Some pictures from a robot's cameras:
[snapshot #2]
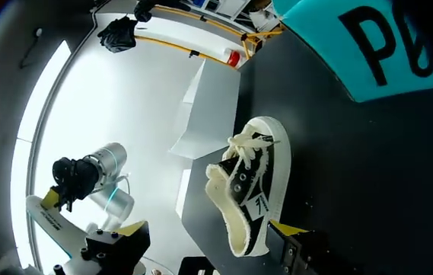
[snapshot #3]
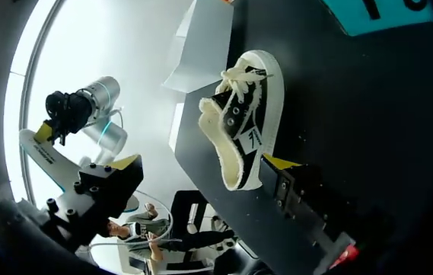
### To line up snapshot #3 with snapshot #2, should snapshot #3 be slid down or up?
down

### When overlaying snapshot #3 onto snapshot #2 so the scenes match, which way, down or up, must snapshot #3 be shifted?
down

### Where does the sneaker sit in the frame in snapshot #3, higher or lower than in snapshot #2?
higher

